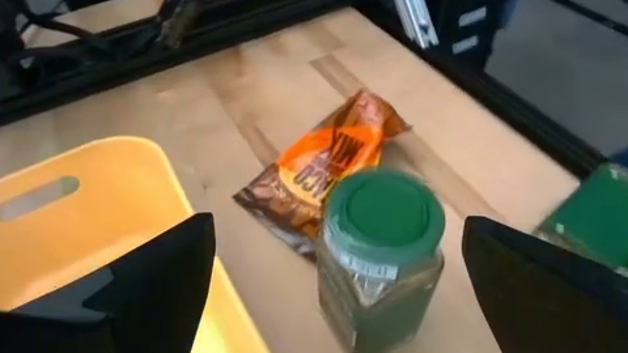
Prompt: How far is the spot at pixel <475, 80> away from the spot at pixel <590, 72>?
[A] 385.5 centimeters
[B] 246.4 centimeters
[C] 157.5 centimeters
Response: C

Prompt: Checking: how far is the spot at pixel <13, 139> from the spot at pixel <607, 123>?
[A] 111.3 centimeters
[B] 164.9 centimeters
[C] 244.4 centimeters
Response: B

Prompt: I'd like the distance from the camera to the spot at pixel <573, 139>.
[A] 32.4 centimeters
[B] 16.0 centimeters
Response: A

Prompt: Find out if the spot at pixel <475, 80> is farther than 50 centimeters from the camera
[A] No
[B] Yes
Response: A

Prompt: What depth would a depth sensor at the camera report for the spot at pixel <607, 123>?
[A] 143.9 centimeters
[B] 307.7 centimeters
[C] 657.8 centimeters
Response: A

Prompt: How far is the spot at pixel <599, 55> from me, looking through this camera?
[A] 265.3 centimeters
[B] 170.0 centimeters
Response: B

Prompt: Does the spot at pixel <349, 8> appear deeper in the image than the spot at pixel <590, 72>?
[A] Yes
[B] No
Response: B

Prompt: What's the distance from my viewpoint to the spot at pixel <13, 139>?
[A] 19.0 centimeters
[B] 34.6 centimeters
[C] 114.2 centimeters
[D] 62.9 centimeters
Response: B

